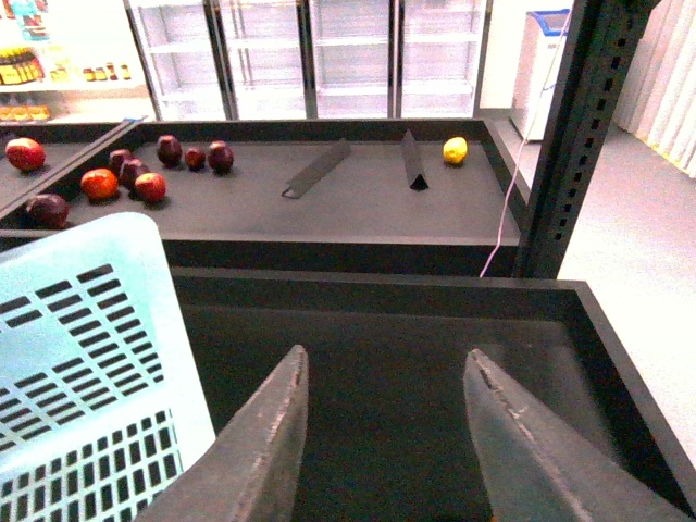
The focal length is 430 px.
The distance between the camera and point (488, 176) comes out to 117.3cm.
Along the camera's viewing axis, point (571, 367) is 66.0cm out.
Point (37, 423) has a depth from the camera of 38.2cm.
